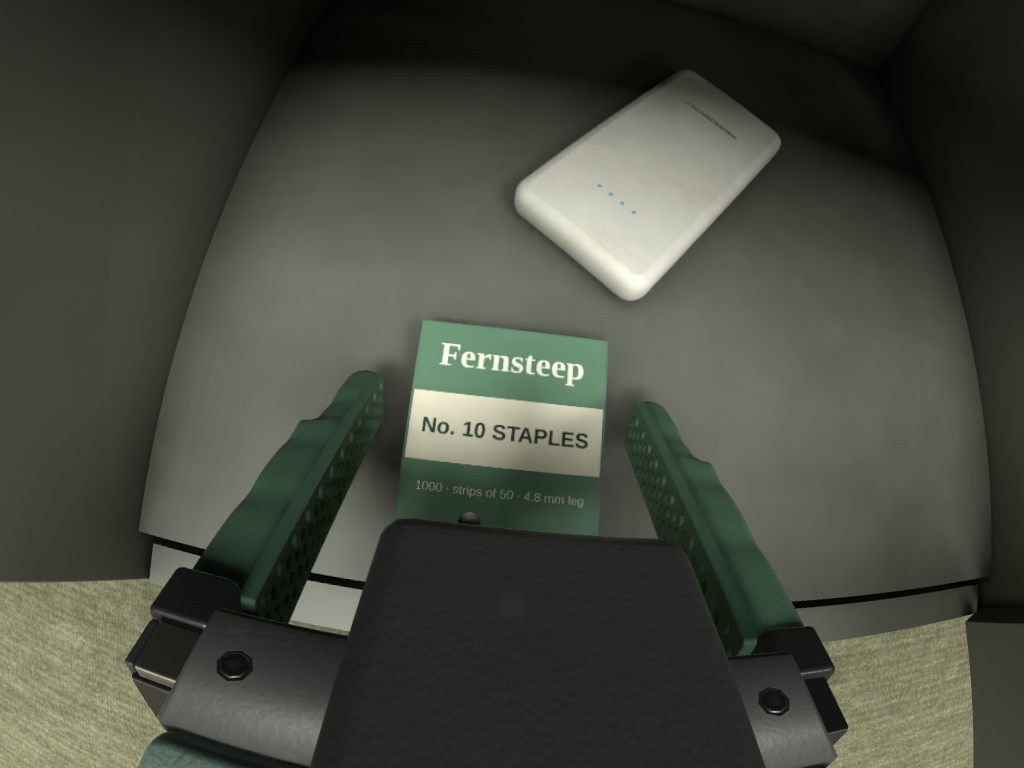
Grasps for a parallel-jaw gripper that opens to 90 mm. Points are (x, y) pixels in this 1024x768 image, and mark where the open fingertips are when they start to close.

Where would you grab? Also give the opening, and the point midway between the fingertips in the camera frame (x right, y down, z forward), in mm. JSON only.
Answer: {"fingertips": [[588, 118], [736, 233]], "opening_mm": 90, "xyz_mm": [69, -98, 220]}

